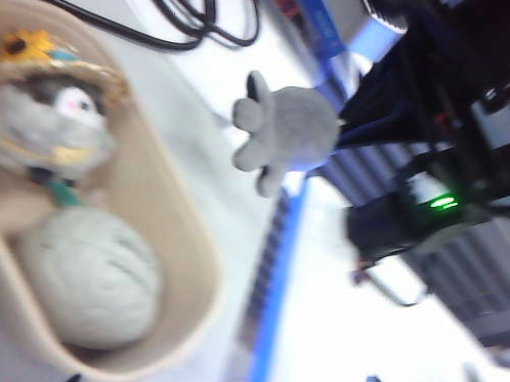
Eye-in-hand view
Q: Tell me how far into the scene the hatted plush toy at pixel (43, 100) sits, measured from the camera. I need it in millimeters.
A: roughly 205 millimeters
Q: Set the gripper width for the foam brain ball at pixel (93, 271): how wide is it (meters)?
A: roughly 0.06 meters
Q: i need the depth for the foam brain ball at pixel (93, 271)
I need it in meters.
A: roughly 0.20 meters
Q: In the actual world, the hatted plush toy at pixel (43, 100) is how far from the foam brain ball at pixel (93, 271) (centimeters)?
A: roughly 8 centimeters
